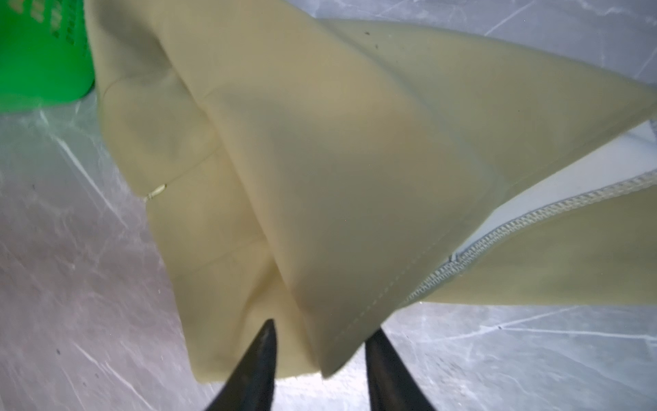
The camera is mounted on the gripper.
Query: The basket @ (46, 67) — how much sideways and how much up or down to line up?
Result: left by 9.1 inches, up by 3.7 inches
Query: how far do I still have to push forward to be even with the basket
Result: 6.4 inches
